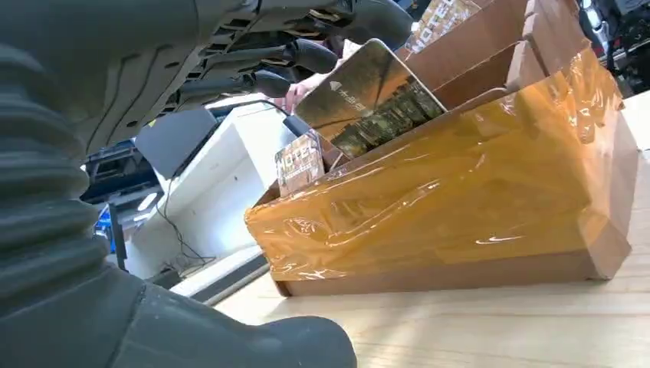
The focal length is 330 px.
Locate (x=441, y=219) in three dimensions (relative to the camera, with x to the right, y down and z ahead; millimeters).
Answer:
(44, 12, 133)

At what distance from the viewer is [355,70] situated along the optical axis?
4.66 inches

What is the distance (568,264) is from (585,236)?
1.3cm

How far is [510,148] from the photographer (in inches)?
4.12

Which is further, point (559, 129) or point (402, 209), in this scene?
point (402, 209)

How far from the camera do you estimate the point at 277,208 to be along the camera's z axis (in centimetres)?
20.4

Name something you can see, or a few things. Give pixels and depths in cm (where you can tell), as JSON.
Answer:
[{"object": "cardboard box", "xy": [459, 222], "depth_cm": 13.0}, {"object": "card", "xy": [300, 159]}]

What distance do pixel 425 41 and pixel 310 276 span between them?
0.195 meters

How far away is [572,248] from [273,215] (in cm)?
15.5

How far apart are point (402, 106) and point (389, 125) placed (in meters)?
0.011

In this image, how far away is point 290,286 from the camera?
247 millimetres

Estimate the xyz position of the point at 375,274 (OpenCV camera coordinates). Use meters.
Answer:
(0.023, 0.045, 0.179)

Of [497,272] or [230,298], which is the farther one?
[230,298]

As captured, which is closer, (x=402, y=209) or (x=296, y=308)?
(x=402, y=209)

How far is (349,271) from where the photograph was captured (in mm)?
191

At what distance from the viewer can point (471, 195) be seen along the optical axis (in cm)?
12.1

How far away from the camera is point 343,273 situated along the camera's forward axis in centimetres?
19.5

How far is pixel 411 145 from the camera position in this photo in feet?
0.414
